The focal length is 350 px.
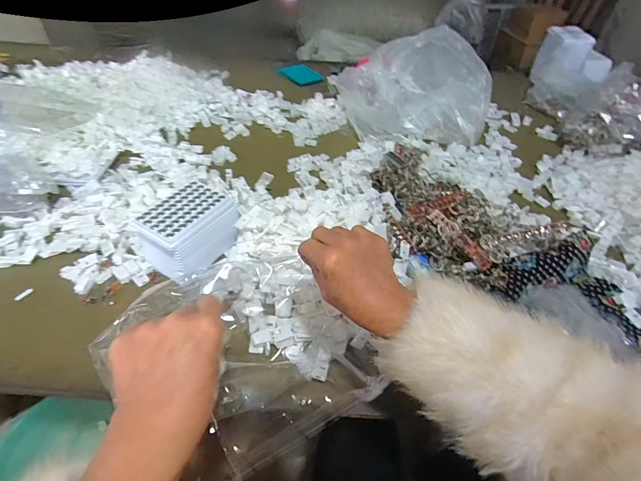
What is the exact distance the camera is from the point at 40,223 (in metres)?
0.62

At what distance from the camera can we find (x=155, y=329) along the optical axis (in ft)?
0.82

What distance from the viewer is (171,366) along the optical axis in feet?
0.78

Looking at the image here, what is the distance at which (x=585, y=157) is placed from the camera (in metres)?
0.85

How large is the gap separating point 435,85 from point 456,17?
1803 mm

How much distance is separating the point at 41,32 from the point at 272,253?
200.5 cm

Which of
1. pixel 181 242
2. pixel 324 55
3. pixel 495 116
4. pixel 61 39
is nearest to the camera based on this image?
pixel 181 242

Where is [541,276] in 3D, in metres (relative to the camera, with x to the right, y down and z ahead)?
(0.351, 0.057, 0.550)

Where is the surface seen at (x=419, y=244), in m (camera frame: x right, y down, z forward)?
(0.170, 0.007, 0.596)

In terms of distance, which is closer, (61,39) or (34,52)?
(34,52)

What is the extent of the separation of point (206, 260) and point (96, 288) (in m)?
0.18

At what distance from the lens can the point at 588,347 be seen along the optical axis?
297 mm

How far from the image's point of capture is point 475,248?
57.3 cm

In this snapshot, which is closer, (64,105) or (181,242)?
(181,242)

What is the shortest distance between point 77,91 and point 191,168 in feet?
1.58

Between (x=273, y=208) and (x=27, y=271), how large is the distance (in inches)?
15.83

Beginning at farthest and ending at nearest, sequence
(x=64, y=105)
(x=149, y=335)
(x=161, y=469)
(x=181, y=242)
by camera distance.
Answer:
(x=64, y=105)
(x=181, y=242)
(x=149, y=335)
(x=161, y=469)

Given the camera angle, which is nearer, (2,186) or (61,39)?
(2,186)

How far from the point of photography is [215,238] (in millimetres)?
556

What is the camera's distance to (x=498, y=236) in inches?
23.13

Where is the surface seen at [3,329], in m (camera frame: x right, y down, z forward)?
(-0.446, 0.126, 0.488)

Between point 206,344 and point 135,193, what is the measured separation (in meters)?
0.52

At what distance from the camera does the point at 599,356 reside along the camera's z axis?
29.2 centimetres
